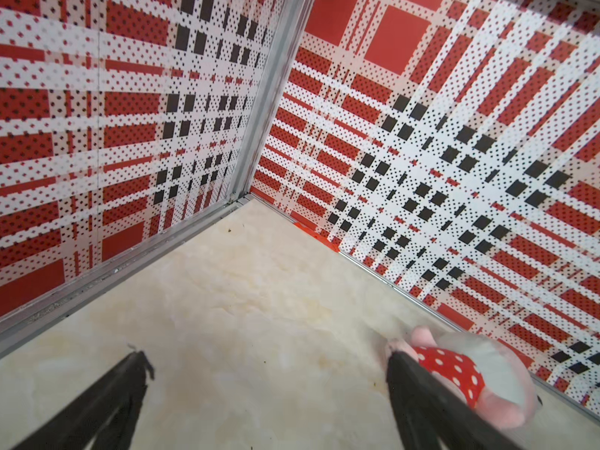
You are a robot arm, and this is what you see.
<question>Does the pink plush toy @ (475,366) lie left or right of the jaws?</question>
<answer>Right.</answer>
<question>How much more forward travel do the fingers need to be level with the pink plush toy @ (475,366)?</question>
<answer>13.7 cm.</answer>
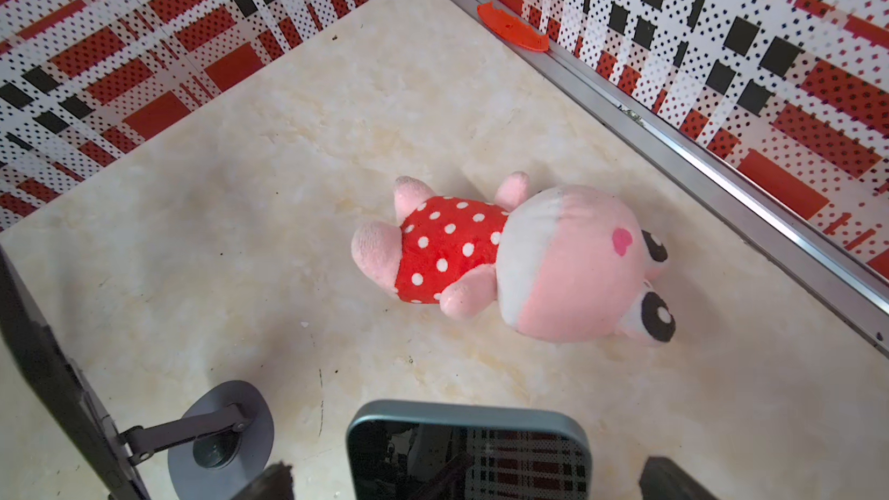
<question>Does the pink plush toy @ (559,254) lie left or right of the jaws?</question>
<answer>Right.</answer>
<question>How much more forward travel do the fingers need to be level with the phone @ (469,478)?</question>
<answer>1.0 cm.</answer>
